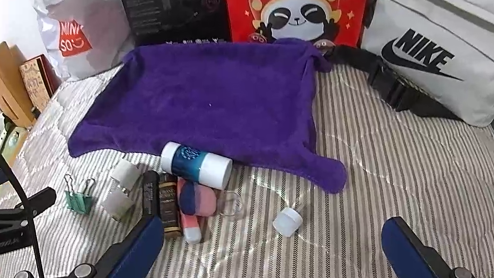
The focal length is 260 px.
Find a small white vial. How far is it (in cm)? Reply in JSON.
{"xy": [287, 221], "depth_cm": 23.7}
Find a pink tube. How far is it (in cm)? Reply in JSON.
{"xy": [190, 227], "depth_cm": 23.7}
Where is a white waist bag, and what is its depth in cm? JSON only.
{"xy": [454, 44], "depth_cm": 27.6}
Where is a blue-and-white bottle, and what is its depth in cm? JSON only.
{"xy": [197, 162], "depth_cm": 26.0}
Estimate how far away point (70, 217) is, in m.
0.255
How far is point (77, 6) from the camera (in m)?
0.299
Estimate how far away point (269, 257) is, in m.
0.233
